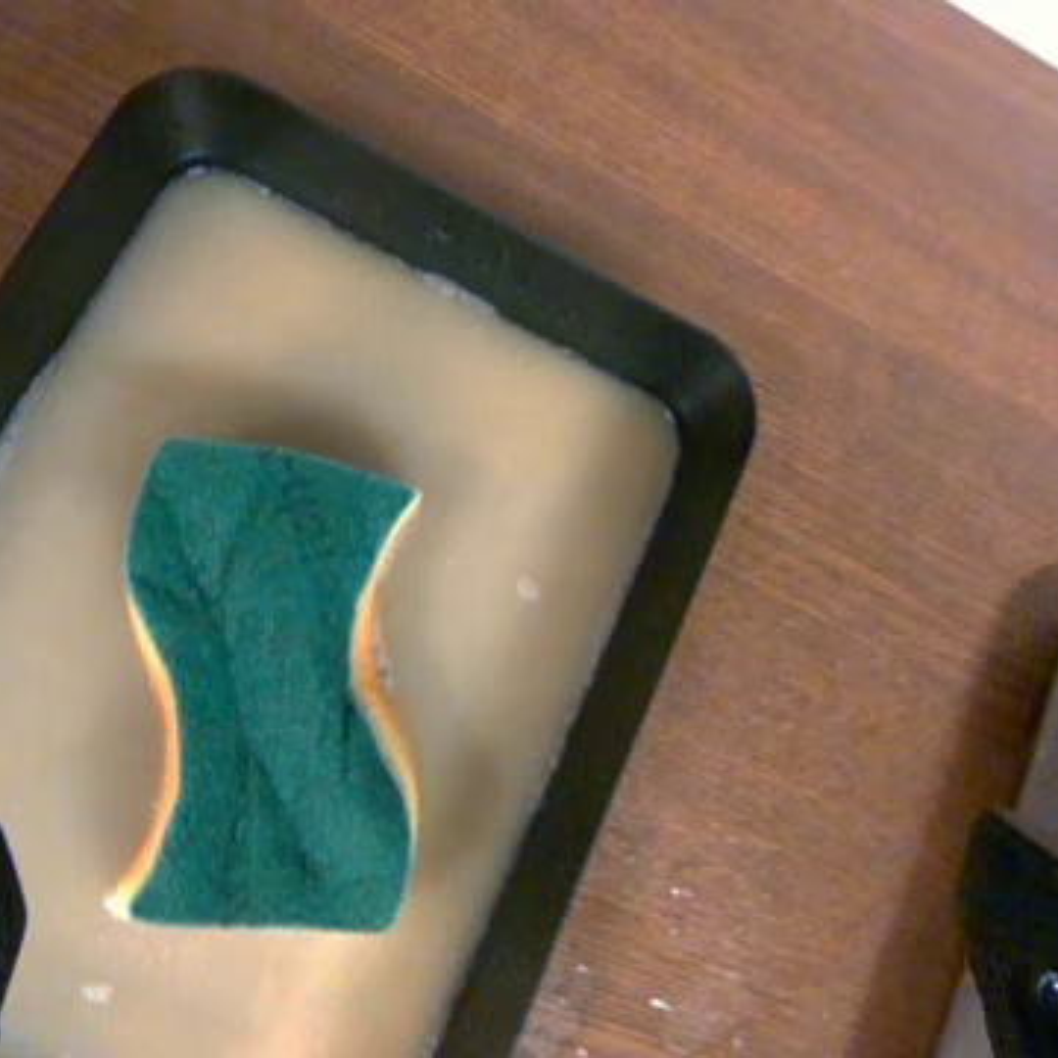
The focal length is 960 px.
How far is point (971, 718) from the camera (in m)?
0.309
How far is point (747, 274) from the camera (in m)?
0.326
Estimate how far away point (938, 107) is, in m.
0.361
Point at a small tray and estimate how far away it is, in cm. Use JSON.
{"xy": [195, 121], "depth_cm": 26.6}
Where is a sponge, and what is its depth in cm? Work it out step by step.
Location: (268, 527)
Endpoints: (259, 926), (286, 451)
Apparent size = √((286 − 259)² + (926 − 451)²) = 476 px
Actual size ≈ 11.2 cm
Distance = focal length × actual size ÷ apparent size = 960 × 11.2 ÷ 476 = 22.6 cm
